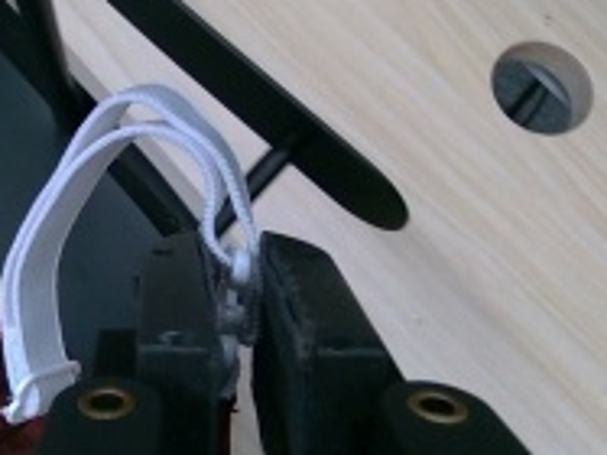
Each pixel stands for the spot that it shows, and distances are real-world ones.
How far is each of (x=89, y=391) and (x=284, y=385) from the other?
0.02 m

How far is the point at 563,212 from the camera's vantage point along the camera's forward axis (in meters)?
0.35

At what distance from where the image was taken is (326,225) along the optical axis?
325 mm

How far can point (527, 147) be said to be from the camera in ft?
1.17

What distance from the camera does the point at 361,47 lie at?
0.35 m

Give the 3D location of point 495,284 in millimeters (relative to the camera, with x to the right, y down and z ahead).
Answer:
(82, 25, 334)

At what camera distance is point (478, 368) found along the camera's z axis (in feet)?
1.06

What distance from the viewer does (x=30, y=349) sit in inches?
5.41

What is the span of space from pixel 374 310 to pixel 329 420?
0.24 m

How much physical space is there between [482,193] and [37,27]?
21.3 cm

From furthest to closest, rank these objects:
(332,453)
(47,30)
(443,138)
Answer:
(443,138), (47,30), (332,453)

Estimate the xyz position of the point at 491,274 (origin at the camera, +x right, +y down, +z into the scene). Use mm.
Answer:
(81, 21, 335)

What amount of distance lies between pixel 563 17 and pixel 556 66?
0.02m

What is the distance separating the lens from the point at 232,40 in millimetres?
340

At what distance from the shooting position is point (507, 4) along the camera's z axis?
37.7 cm

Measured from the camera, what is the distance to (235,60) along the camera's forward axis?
124mm

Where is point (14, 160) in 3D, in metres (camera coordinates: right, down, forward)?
(-0.128, -0.030, 0.298)

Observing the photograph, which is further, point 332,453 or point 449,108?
point 449,108

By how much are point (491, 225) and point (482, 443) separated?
0.930ft

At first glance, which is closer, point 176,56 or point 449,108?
point 176,56

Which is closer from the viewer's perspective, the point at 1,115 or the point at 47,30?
the point at 47,30

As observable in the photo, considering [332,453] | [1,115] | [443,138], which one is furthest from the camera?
[443,138]

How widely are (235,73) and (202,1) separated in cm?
23.7
